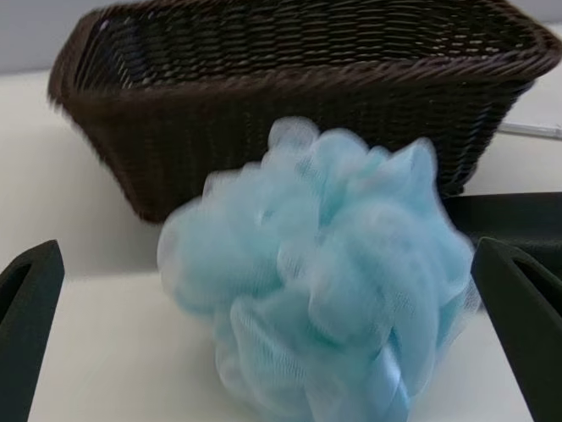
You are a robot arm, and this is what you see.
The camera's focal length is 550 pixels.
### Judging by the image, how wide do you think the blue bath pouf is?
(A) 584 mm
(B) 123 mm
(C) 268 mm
(B) 123 mm

